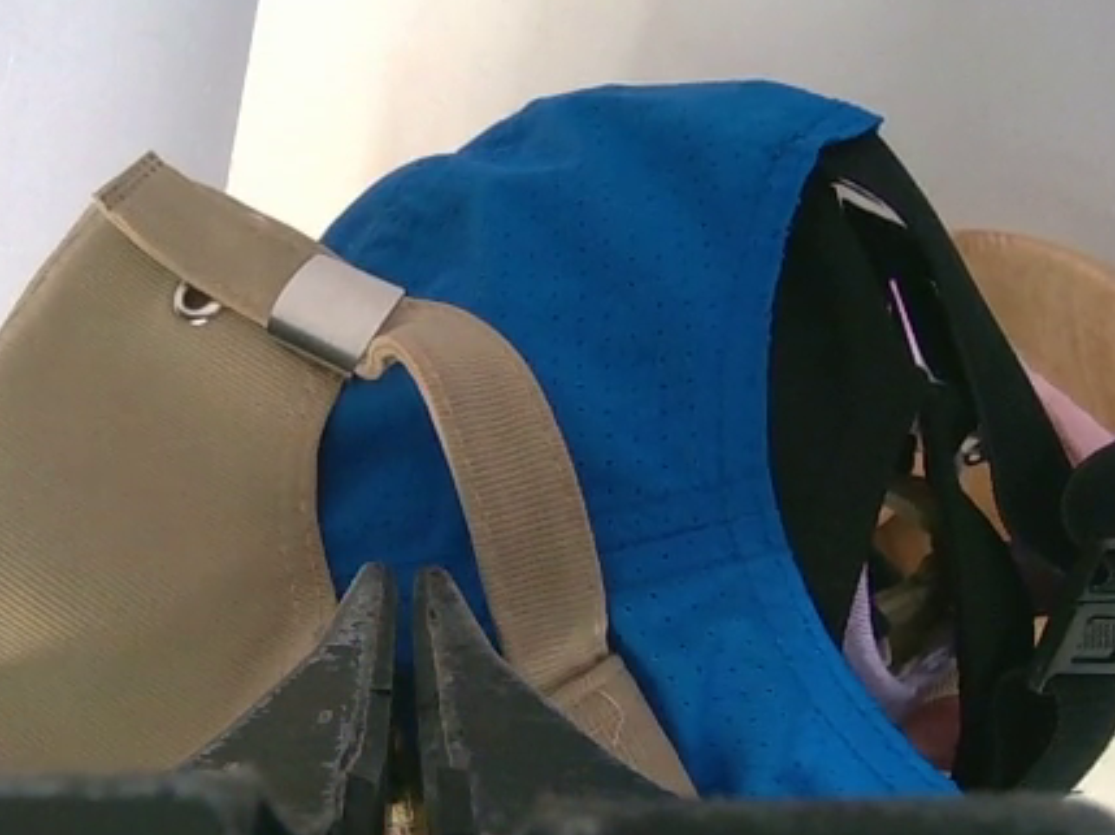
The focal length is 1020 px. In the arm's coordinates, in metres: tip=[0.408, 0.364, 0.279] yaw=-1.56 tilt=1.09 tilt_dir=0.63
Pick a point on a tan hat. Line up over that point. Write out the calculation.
Tan hat: at (71, 521)
Where the gripper would land: (1007, 471)
Error right in the picture ≈ -0.048 m
Error up in the picture ≈ 0.008 m (measured in the arm's xy plane; from this camera angle, the point appears below the landing spot)
Picture right, in the arm's axes = (cos(yaw), sin(yaw)) = (cos(-1.56), sin(-1.56)) = (0.011, -1.000)
Picture up, in the arm's axes = (-sin(yaw), cos(yaw)) = (1.000, 0.011)
Move = error right × picture right + error up × picture up = -0.048 × (0.011, -1.000) + 0.008 × (1.000, 0.011) = (0.007, 0.048) m
New position = tip + move = (0.408, 0.364) + (0.007, 0.048) = (0.415, 0.412) m
Distance to move = √(0.007² + 0.048²) = 0.049 m
Already lined up (within 0.02 m)? 0.049 ≥ 0.02, so no
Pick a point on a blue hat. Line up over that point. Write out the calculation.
Blue hat: at (669, 287)
Where the gripper would land: (1007, 471)
Error right in the picture ≈ 0.016 m (measured in the arm's xy plane; from this camera angle, the point appears left of the landing spot)
Error up in the picture ≈ 0.045 m
Picture right, in the arm's axes = (cos(yaw), sin(yaw)) = (cos(-1.56), sin(-1.56)) = (0.011, -1.000)
Picture up, in the arm's axes = (-sin(yaw), cos(yaw)) = (1.000, 0.011)
Move = error right × picture right + error up × picture up = 0.016 × (0.011, -1.000) + 0.045 × (1.000, 0.011) = (0.045, -0.016) m
New position = tip + move = (0.408, 0.364) + (0.045, -0.016) = (0.453, 0.348) m
Distance to move = √(0.045² + (-0.016)²) = 0.048 m
Already lined up (within 0.02 m)? 0.048 ≥ 0.02, so no
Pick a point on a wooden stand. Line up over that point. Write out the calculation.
Wooden stand: at (1085, 339)
Where the gripper would land: (1007, 471)
Error right in the picture ≈ 0.021 m
Error up in the picture ≈ 0.043 m
Picture right, in the arm's axes = (cos(yaw), sin(yaw)) = (cos(-1.56), sin(-1.56)) = (0.011, -1.000)
Picture up, in the arm's axes = (-sin(yaw), cos(yaw)) = (1.000, 0.011)
Move = error right × picture right + error up × picture up = 0.021 × (0.011, -1.000) + 0.043 × (1.000, 0.011) = (0.043, -0.021) m
New position = tip + move = (0.408, 0.364) + (0.043, -0.021) = (0.451, 0.343) m
Distance to move = √(0.043² + (-0.021)²) = 0.048 m
Already lined up (within 0.02 m)? 0.048 ≥ 0.02, so no
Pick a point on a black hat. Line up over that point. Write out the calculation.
Black hat: at (838, 365)
Where the gripper would land: (1007, 471)
Error right in the picture ≈ 0.037 m (measured in the arm's xy plane; from this camera angle, the point appears left of the landing spot)
Error up in the picture ≈ 0.033 m
Picture right, in the arm's axes = (cos(yaw), sin(yaw)) = (cos(-1.56), sin(-1.56)) = (0.011, -1.000)
Picture up, in the arm's axes = (-sin(yaw), cos(yaw)) = (1.000, 0.011)
Move = error right × picture right + error up × picture up = 0.037 × (0.011, -1.000) + 0.033 × (1.000, 0.011) = (0.033, -0.037) m
New position = tip + move = (0.408, 0.364) + (0.033, -0.037) = (0.441, 0.327) m
Distance to move = √(0.033² + (-0.037)²) = 0.050 m
Already lined up (within 0.02 m)? 0.050 ≥ 0.02, so no
